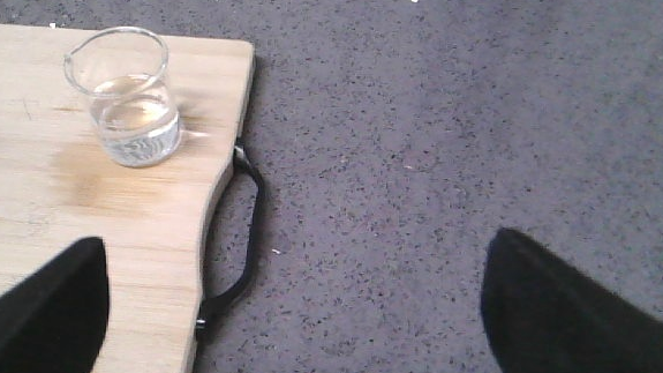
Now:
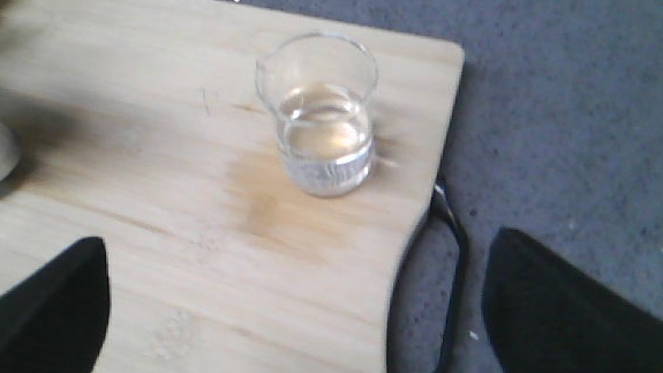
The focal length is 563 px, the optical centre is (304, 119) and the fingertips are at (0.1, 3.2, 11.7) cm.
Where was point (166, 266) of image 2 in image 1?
out of view
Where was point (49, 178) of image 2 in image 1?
out of view
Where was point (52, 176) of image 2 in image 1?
out of view
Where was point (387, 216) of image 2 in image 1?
[197, 172]
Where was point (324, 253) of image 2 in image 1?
[144, 209]
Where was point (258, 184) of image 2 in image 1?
[82, 167]
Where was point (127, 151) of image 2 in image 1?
out of view
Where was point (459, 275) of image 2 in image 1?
[258, 208]
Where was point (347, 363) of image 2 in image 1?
[168, 283]
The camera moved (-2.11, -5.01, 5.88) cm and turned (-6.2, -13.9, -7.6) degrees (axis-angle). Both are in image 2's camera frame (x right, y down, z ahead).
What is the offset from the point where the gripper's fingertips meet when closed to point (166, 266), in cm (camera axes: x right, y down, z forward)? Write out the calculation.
Match in image 1: out of view, so can't triangulate
Depth by eye ≈ 24.5 cm
Right of the camera = (x − centre x) × depth ÷ focal length = (166 − 304) × 24.5 ÷ 563 = -6.0 cm
Down from the camera = (y − centre y) × depth ÷ focal length = (266 − 119) × 24.5 ÷ 563 = 6.4 cm
Offset = (right, down, depth) − fingertips = (-6.0, 6.4, 24.5) − (0.1, 3.2, 11.7) = (-6.1, 3.2, 12.8) cm
Would the fingertips close on that exact spot? no
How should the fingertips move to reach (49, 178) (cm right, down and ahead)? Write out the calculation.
Match in image 1: out of view, so can't triangulate
Depth by eye ≈ 27.9 cm
Right of the camera = (x − centre x) × depth ÷ focal length = (49 − 304) × 27.9 ÷ 563 = -12.6 cm
Down from the camera = (y − centre y) × depth ÷ focal length = (178 − 119) × 27.9 ÷ 563 = 2.9 cm
Offset = (right, down, depth) − fingertips = (-12.6, 2.9, 27.9) − (0.1, 3.2, 11.7) = (-12.7, -0.3, 16.2) cm
Would the fingertips close on that exact spot? no
